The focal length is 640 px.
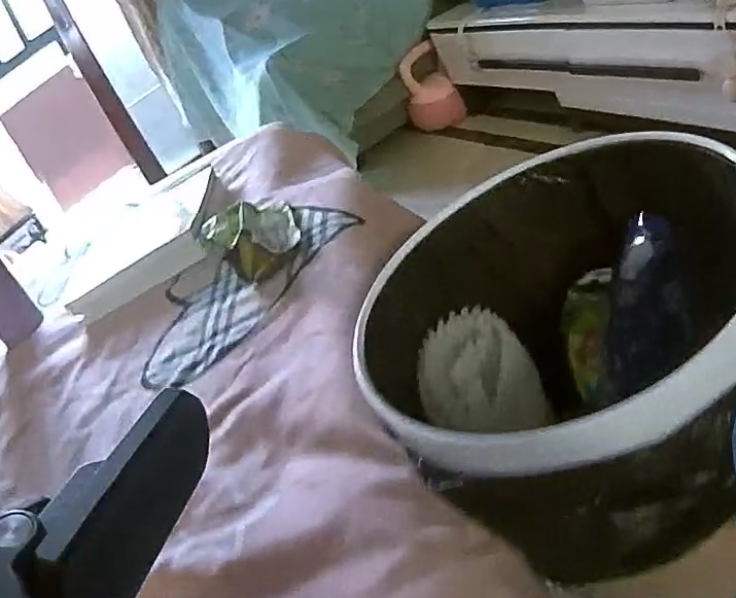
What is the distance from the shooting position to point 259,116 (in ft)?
5.746

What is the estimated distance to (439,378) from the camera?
0.994 feet

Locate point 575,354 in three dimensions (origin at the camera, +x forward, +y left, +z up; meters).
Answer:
(0.352, -0.119, -0.034)

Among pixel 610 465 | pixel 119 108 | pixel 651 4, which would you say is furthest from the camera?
pixel 119 108

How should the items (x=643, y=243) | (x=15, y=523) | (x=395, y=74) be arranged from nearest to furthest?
(x=15, y=523) → (x=643, y=243) → (x=395, y=74)

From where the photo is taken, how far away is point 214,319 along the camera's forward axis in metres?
0.448

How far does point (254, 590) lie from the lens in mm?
239

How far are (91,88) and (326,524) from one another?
269.5cm

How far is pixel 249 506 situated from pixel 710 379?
0.203 m

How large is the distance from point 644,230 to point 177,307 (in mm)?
358

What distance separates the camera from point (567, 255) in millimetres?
358

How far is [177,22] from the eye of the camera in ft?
6.877

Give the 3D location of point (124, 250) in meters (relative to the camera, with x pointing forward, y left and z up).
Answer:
(0.593, 0.242, 0.041)

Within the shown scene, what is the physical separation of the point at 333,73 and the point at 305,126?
6.68 inches

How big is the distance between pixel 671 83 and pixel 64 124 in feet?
11.751

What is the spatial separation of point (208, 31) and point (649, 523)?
2.081m

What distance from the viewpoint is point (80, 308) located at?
1.840 ft

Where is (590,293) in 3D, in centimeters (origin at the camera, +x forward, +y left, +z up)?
(35.0, -12.7, 0.1)

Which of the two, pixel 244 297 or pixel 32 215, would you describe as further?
pixel 32 215

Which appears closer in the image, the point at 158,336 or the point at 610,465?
the point at 610,465

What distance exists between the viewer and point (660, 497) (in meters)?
0.200

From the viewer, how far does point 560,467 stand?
0.201 m

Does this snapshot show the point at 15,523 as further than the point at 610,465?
No
